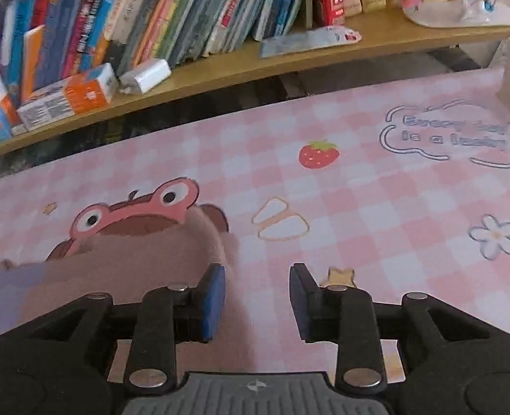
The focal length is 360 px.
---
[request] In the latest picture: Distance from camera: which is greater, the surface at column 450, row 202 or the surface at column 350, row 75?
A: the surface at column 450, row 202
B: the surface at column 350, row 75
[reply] B
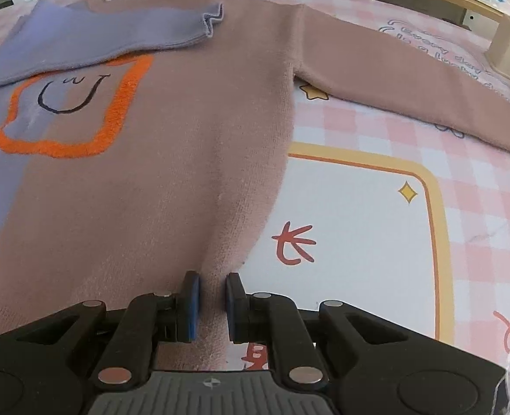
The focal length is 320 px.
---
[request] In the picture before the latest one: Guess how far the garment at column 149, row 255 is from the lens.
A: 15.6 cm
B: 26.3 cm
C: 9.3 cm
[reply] B
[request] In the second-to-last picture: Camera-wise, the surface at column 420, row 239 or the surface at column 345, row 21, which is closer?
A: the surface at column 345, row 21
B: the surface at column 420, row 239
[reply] B
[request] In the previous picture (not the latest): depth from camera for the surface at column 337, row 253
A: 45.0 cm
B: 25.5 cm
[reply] B
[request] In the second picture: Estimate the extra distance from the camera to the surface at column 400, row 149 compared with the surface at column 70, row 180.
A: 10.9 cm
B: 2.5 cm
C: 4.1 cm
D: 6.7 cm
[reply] C
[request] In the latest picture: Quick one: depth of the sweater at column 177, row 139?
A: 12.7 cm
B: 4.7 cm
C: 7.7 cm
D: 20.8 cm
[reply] D
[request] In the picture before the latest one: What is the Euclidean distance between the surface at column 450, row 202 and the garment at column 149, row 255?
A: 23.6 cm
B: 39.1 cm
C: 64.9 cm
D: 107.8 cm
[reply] A
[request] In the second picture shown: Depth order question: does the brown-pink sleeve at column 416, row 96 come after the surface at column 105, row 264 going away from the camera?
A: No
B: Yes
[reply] B
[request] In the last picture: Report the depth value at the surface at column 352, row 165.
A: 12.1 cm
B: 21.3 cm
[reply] B
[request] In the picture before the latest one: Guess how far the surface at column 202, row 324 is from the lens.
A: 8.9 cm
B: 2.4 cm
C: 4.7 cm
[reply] A
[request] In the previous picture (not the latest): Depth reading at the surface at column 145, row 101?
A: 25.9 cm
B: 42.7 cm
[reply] B
